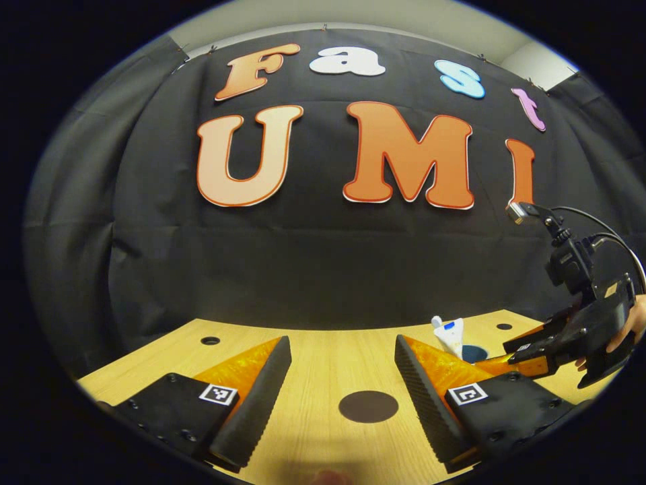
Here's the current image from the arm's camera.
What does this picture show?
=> It shows a fisheye view of a gripper's open jaws over a wooden table, with a second hand-held gripper on the right and colourful letters on a black backdrop.
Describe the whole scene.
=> Two black and orange gripper jaws reach over a light wooden table with dark round spots on it. Behind the table hangs a black cloth with large colourful letters reading "Fast UMI". On the right, a hand holds another black device with orange jaws near a white object with a blue patch.
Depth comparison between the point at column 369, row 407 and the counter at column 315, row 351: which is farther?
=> the counter
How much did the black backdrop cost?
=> The photo doesn't show what the backdrop cost, so I can't tell.
